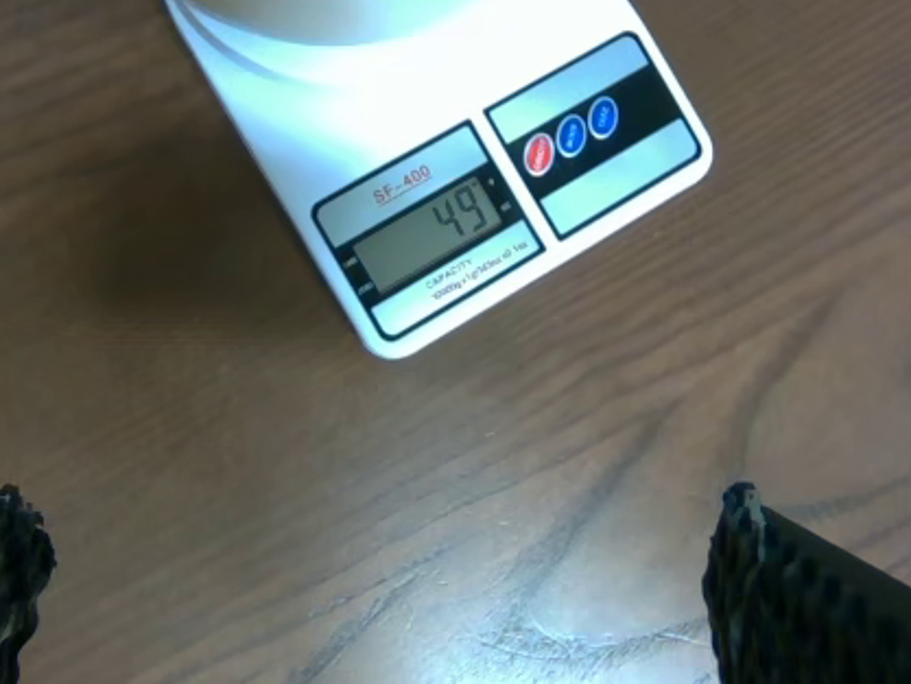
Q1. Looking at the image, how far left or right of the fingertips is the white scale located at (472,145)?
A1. right by 3.3 centimetres

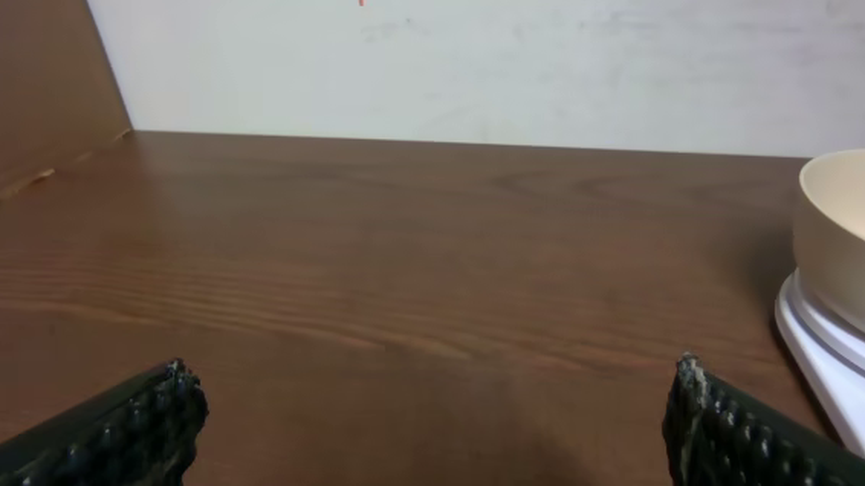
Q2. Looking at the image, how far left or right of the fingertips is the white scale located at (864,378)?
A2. right by 23.2 centimetres

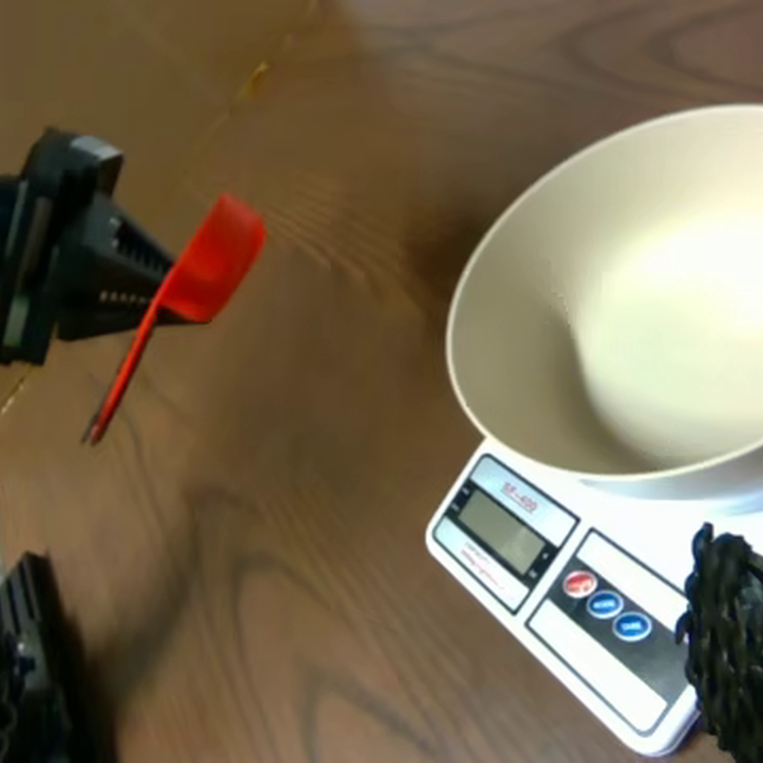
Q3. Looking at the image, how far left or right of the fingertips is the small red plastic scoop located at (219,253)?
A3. left by 4.9 centimetres

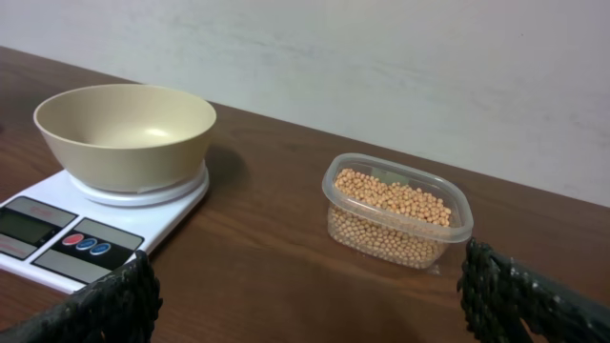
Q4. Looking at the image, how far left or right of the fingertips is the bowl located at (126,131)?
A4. left by 22.5 centimetres

